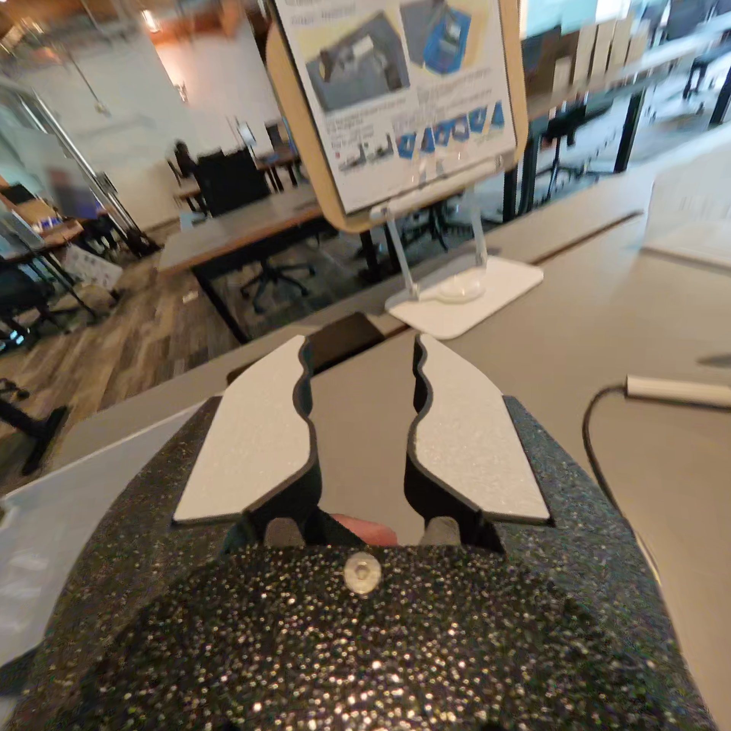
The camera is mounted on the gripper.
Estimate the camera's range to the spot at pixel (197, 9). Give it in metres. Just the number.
4.565
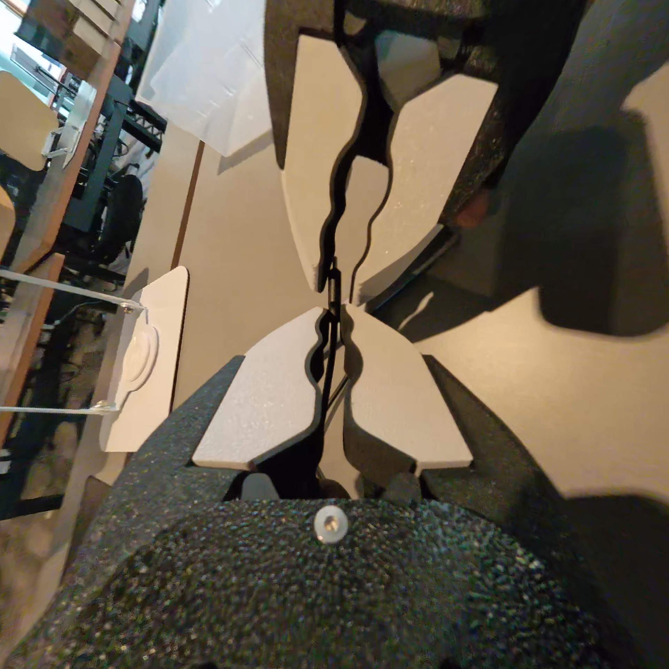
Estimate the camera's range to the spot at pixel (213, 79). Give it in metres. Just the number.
0.275
